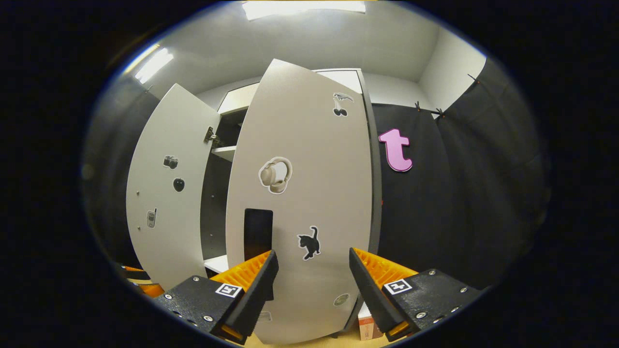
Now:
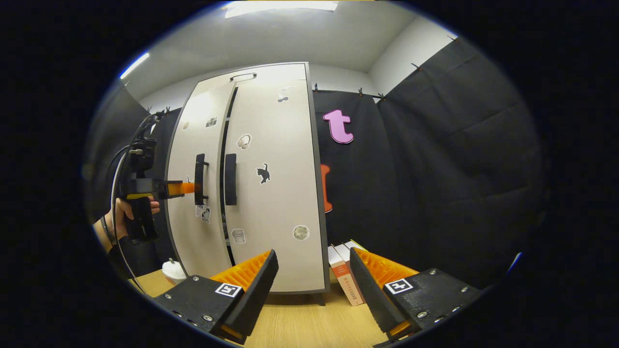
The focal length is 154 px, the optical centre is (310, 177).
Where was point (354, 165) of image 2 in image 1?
[411, 198]
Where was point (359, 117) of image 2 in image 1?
[418, 138]
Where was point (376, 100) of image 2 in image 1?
[434, 117]
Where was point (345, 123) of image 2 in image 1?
[403, 147]
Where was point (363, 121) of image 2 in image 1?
[423, 144]
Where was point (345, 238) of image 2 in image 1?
hidden
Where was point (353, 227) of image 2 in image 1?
hidden
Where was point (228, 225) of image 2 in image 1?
hidden
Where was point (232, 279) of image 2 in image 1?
on the gripper
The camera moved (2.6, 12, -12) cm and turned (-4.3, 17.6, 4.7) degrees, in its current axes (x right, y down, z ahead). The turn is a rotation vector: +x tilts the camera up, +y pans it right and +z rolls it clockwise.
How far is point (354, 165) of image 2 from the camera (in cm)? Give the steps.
Match in image 1: (411, 198)
Lens distortion: too large to triangulate
Depth ≈ 90.3 cm
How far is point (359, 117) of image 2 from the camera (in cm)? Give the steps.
Match in image 1: (418, 138)
Lens distortion: too large to triangulate
Depth ≈ 98.0 cm
